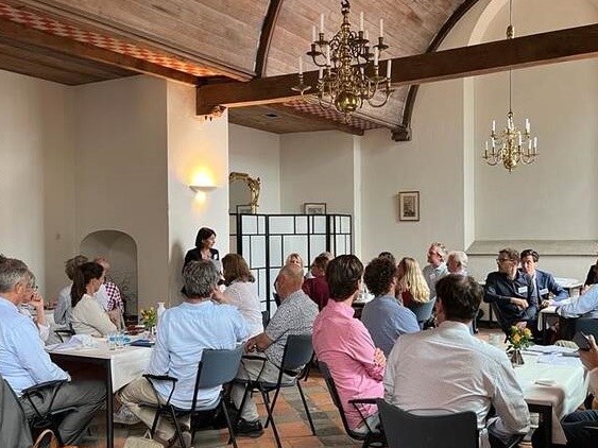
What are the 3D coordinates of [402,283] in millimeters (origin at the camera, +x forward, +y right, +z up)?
(6038, 931, -542)

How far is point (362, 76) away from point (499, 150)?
5.47 metres

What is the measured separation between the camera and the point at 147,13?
6153 mm

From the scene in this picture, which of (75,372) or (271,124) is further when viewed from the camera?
(271,124)

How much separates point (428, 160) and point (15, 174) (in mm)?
6050

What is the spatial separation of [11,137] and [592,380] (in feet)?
22.8

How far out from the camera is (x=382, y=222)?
1132 centimetres

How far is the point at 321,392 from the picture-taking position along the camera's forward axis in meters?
5.93

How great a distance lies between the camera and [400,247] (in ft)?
36.5

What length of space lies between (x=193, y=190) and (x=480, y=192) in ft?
15.9

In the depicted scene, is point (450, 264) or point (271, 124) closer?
point (450, 264)

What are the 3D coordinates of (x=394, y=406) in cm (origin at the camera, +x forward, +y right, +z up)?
(267, 38, -73)

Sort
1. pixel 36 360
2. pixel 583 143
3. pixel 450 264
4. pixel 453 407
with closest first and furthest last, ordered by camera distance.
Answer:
pixel 453 407 < pixel 36 360 < pixel 450 264 < pixel 583 143

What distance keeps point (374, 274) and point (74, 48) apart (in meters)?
3.85

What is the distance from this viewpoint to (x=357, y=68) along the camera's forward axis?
506 centimetres

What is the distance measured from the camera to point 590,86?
9.61 metres

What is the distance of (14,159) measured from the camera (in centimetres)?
787

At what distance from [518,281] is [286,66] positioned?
11.7ft

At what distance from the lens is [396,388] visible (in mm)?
2733

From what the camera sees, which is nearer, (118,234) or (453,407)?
(453,407)

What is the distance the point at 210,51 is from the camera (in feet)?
22.9

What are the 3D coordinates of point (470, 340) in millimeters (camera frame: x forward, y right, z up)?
(2602, 671, -456)

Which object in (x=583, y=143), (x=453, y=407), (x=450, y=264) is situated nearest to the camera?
(x=453, y=407)
